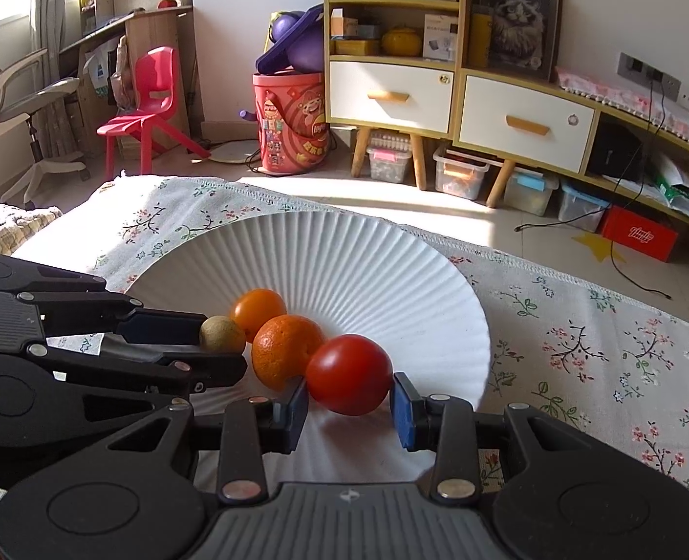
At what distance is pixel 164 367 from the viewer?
12.4 centimetres

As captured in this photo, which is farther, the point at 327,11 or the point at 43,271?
the point at 327,11

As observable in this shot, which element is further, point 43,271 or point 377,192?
point 377,192

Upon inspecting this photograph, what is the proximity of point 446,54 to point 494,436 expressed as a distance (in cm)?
109.8

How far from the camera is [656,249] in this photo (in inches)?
32.82

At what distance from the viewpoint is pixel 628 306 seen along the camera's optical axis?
0.25m

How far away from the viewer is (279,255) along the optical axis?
0.25 m

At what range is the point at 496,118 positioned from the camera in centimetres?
83.3

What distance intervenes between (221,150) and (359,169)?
0.64 metres

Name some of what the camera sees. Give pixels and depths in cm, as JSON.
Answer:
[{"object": "floral tablecloth", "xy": [595, 338], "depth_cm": 22.3}, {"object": "red tomato", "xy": [350, 375], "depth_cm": 12.6}]

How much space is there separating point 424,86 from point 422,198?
1.101ft

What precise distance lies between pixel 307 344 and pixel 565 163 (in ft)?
3.15

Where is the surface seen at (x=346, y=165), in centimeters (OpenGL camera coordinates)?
(0.7, 39.6, -122.1)

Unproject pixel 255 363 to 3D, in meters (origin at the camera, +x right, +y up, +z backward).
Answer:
(-0.044, -0.041, -0.173)

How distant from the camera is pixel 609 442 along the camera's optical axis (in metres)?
0.16

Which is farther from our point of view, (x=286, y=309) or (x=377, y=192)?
(x=377, y=192)

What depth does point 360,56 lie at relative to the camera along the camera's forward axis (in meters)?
0.87

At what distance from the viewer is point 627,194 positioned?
0.78 m
